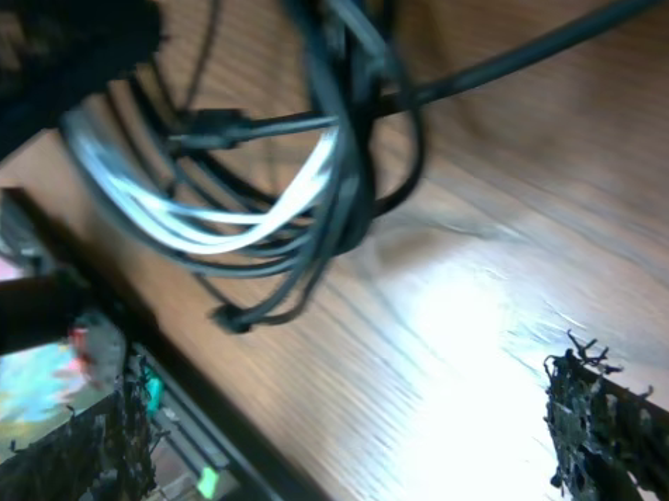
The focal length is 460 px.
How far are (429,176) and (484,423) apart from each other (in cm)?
12.1

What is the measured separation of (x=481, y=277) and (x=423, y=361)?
5.4 centimetres

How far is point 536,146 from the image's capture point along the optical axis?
189 mm

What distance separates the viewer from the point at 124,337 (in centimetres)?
36.1

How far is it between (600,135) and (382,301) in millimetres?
125

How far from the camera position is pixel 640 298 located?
0.173 m

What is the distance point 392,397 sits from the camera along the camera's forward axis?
246 mm

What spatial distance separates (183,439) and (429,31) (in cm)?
32.0

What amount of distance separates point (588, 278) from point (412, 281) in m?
0.079

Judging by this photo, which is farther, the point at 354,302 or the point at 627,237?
the point at 354,302

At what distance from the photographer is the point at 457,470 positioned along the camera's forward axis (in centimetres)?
22.7

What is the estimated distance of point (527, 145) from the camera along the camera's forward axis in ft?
0.626

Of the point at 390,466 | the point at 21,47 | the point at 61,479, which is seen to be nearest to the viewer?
the point at 61,479

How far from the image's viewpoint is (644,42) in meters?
0.163

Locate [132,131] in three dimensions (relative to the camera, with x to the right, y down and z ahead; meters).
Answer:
(-0.156, -0.093, 0.352)

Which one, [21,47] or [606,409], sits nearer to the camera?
[606,409]

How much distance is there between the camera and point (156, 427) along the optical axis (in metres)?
0.364

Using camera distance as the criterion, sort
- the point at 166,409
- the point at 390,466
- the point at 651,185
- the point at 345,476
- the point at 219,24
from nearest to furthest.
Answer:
the point at 651,185 < the point at 390,466 < the point at 345,476 < the point at 219,24 < the point at 166,409

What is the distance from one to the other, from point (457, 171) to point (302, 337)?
0.137 m

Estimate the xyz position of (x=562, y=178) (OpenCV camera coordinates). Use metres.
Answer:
(0.093, -0.029, 0.184)

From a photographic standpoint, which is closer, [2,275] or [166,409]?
[166,409]

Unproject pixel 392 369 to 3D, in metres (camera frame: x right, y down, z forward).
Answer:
(0.031, 0.064, 0.243)

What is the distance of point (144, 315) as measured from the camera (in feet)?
1.271
